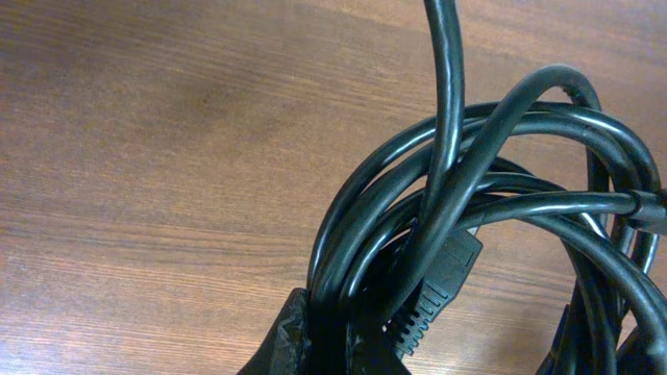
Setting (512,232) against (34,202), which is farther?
(512,232)

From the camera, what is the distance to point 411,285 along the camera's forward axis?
82 mm

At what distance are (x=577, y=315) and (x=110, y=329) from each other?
1.050 feet

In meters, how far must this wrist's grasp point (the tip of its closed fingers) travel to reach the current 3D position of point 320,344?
0.014

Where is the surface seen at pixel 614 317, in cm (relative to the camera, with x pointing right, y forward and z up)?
(8.3, 9.9, -3.8)

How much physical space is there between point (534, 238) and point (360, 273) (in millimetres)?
346

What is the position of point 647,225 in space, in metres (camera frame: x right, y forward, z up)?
(0.086, 0.092, -0.010)

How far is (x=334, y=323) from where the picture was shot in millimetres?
82

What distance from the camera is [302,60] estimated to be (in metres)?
0.341

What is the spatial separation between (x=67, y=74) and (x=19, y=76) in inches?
1.43

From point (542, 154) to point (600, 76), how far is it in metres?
0.139

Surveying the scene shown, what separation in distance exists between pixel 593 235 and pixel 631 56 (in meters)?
0.484

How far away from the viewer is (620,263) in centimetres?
8.8

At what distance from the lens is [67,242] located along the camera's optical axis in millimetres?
279

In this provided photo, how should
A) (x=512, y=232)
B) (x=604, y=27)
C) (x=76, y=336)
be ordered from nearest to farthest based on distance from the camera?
(x=76, y=336) < (x=512, y=232) < (x=604, y=27)

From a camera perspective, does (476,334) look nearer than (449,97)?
No

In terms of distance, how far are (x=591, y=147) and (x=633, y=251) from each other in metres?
0.039

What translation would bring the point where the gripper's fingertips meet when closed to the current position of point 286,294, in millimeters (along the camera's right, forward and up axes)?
(-42, 209, -62)

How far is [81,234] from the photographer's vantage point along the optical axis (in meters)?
0.281

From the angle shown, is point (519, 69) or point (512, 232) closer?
point (512, 232)

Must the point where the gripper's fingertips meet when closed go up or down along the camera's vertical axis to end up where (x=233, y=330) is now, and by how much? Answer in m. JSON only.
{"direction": "down", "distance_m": 0.090}

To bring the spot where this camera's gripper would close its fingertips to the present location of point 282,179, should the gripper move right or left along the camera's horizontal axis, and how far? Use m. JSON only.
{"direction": "left", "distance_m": 0.047}

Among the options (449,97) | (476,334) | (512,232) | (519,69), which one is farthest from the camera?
(519,69)

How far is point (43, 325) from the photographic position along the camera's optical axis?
0.267 meters

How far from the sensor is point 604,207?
0.086 metres

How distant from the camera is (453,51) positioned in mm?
73

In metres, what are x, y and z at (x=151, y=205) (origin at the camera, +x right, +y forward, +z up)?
(-0.160, 0.295, -0.015)
